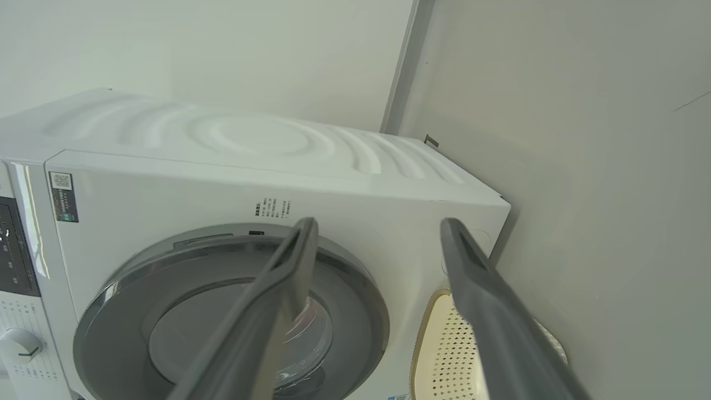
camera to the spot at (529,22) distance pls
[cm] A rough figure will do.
The spot at (529,22) sits about 57cm away.
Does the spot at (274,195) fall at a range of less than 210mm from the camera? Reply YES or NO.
NO
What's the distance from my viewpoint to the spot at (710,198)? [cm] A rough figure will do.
That's 30cm.
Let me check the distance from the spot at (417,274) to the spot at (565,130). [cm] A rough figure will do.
I get 33cm.
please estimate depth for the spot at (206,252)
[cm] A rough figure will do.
Depth: 39cm.
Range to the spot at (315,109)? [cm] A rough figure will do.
Somewhere near 93cm.
